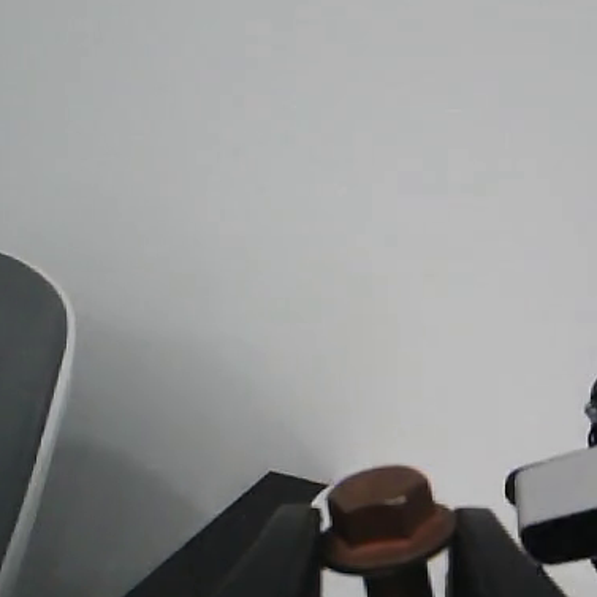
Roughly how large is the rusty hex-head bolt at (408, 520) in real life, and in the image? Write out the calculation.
Physical span ≈ 1.7 cm
Endpoints: (331, 520), (453, 520)
Apparent span = 453 − 331 = 122 px
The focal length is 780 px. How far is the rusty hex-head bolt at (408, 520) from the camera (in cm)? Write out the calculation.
Distance = focal length × physical span ÷ apparent span = 780 × 1.7 ÷ 122 = 10.9 cm
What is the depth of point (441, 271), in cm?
66.9
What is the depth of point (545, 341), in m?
0.661
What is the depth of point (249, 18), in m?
0.652
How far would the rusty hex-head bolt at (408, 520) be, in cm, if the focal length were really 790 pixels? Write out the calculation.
Distance = focal length × physical span ÷ apparent span = 790 × 1.7 ÷ 122 = 11.0 cm
